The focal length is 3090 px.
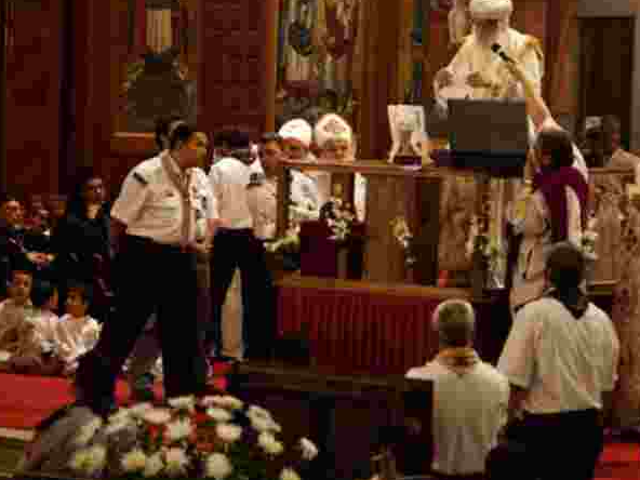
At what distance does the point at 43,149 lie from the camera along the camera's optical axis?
93.4 ft

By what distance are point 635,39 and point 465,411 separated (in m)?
19.1

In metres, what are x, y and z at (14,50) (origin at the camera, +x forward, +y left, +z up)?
(27.89, 2.75, 1.71)

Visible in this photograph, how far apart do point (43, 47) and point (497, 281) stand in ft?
44.1

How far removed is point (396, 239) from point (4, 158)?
12581 millimetres

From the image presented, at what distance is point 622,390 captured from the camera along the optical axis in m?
16.0

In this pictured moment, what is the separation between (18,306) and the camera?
20338 mm

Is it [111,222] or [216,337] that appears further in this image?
[216,337]

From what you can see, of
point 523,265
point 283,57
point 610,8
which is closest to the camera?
point 523,265

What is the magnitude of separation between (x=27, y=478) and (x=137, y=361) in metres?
4.85

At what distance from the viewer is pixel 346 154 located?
65.8 ft

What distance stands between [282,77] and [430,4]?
1.27 metres

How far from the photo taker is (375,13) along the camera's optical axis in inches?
942

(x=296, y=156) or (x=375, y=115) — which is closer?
(x=296, y=156)

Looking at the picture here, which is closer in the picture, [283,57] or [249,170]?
[249,170]

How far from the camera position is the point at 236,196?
19.0 m

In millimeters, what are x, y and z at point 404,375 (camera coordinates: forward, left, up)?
(14247, -391, -625)

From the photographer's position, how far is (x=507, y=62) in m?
15.9

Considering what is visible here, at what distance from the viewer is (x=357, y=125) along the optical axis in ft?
78.7

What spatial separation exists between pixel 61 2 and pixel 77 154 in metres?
1.50

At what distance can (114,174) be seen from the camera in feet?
82.6

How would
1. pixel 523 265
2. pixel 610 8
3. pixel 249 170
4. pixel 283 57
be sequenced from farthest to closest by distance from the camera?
pixel 610 8 → pixel 283 57 → pixel 249 170 → pixel 523 265

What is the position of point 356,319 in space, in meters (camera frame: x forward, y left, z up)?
(15.64, -0.18, -0.40)
